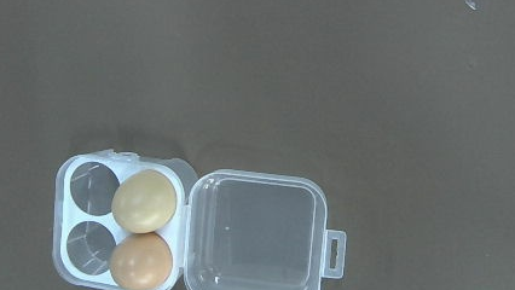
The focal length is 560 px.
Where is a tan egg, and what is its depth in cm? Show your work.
Pixel: (145, 198)
Edge pixels: (131, 176), (157, 229)
Apparent span = √((157 - 131)² + (229 - 176)²) = 59 px
Physical span ≈ 4.2 cm
Distance from the camera = focal length · physical span / apparent span = 560 · 4.2 / 59 = 39.9 cm
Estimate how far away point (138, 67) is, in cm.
44.0
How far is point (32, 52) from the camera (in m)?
0.45
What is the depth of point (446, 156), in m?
0.41
